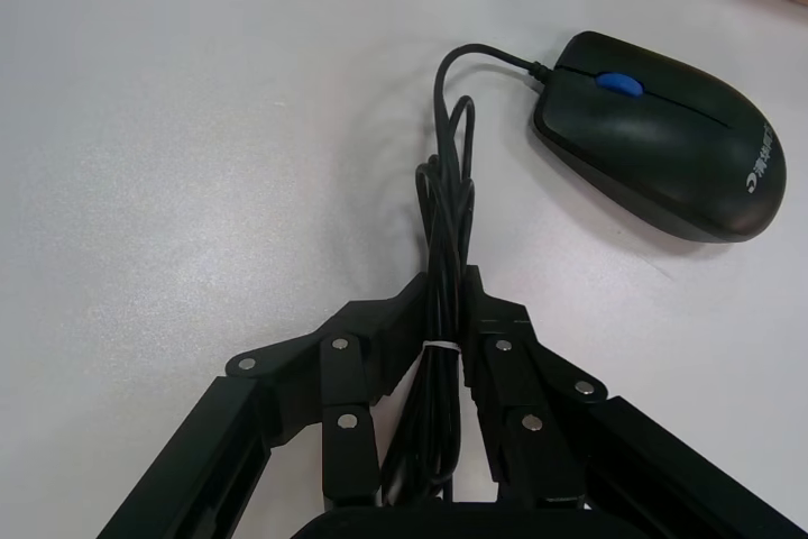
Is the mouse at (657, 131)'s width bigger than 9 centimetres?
nope
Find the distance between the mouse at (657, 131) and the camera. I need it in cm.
18.8 centimetres, roughly.
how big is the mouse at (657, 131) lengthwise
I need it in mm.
Roughly 104 millimetres.
